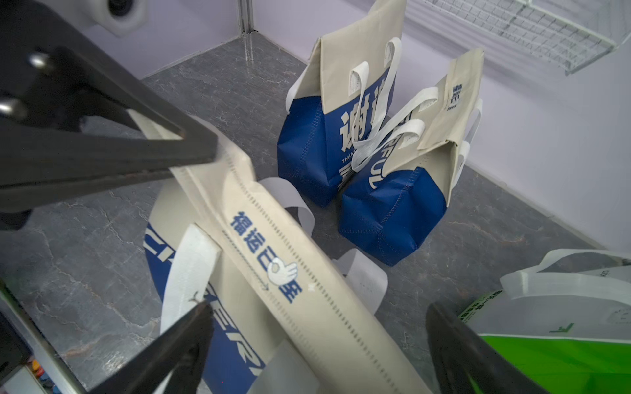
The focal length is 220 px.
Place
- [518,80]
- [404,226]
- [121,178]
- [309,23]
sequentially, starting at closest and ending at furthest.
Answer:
[121,178]
[404,226]
[518,80]
[309,23]

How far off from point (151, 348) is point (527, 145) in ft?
2.211

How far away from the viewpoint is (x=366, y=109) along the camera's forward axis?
0.329 m

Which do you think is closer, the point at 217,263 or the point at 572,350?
the point at 217,263

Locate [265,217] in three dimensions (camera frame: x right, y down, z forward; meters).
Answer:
(-0.025, 0.012, 0.107)

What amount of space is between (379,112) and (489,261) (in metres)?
0.353

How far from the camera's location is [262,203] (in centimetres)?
11.0

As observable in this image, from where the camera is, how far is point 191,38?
0.581 m

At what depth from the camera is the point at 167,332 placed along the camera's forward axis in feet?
0.243

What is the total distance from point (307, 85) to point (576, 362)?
0.367m

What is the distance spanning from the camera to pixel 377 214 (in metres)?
0.349

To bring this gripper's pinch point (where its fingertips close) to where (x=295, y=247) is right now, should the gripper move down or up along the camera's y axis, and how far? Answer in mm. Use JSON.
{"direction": "up", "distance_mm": 26}

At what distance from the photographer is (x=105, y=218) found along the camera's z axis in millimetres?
354

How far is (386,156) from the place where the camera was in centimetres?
27.9

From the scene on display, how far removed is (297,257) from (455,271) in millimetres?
424

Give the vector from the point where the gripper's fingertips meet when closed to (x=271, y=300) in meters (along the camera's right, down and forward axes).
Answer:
(-0.021, -0.005, 0.005)

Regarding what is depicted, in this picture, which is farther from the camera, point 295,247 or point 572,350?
point 572,350

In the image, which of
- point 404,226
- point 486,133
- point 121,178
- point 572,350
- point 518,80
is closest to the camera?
point 121,178

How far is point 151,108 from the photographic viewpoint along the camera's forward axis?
0.097 metres

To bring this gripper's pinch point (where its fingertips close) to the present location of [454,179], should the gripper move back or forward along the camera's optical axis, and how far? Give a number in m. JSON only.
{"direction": "forward", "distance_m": 0.121}

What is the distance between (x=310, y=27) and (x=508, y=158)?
1.932 ft

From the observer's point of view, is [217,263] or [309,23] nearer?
[217,263]

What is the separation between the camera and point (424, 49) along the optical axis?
0.495 m

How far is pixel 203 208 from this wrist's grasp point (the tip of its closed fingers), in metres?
0.069

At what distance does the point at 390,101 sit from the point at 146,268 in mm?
475

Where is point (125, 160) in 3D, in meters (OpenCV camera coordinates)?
(-0.074, -0.011, 0.085)

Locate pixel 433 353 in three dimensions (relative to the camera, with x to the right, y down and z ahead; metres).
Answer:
(0.048, 0.062, 0.091)
